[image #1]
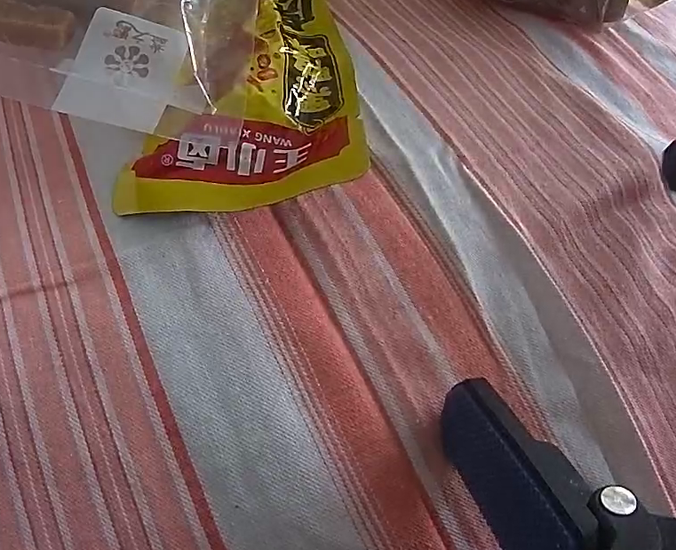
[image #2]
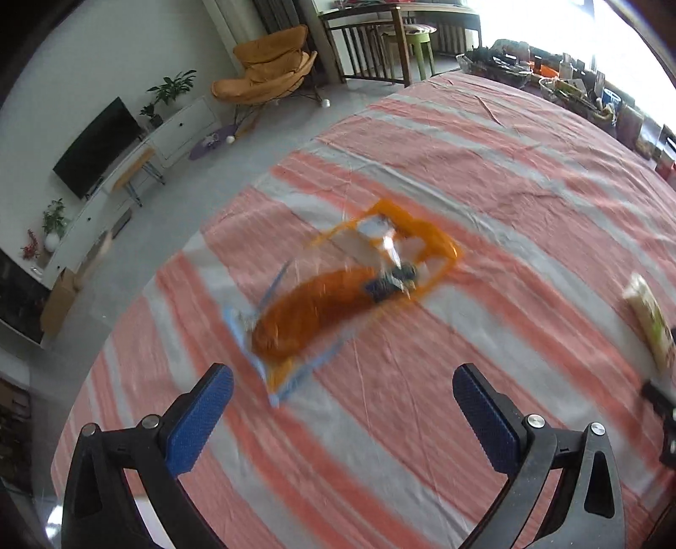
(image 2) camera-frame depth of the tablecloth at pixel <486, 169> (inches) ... 8.7
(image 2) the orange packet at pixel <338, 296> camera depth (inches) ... 7.0
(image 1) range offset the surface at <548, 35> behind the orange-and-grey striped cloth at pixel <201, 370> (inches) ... 4.3
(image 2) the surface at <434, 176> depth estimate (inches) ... 9.1
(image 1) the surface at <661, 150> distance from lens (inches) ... 7.7
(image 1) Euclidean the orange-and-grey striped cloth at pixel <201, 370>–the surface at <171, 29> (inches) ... 3.7
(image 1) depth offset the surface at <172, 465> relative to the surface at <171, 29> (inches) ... -1.3
